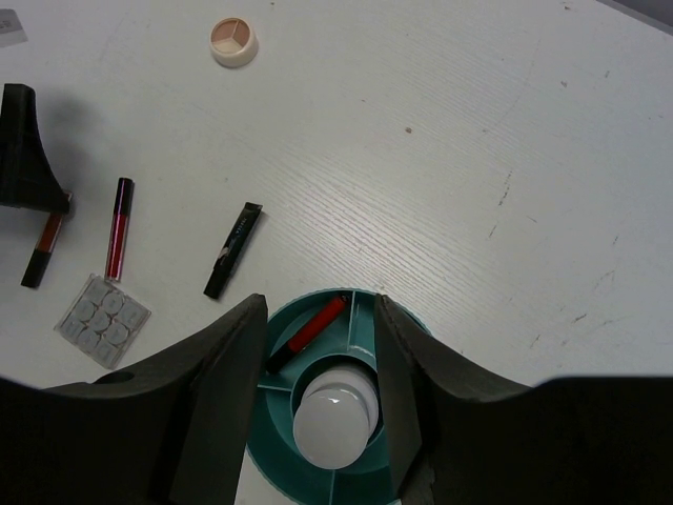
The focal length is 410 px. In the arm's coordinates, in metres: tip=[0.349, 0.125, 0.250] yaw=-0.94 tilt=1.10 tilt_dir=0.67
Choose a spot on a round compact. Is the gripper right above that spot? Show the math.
Round compact: at (235, 44)
Where the gripper would land: (348, 326)
Error right in the image ≈ -0.119 m
Error up in the image ≈ 0.289 m
Image right, in the arm's axes = (cos(yaw), sin(yaw)) = (cos(-0.94), sin(-0.94)) = (0.590, -0.808)
Image up, in the arm's axes = (-sin(yaw), cos(yaw)) = (0.808, 0.590)
Move = error right * image right + error up * image up = -0.119 * (0.590, -0.808) + 0.289 * (0.808, 0.590) = (0.163, 0.267) m
Target = tip + move = (0.349, 0.125) + (0.163, 0.267) = (0.512, 0.392) m
Length of the move = sqrt(0.163^2 + 0.267^2) = 0.313 m
Lined up (within 0.02 m)? 0.313 >= 0.02, so no
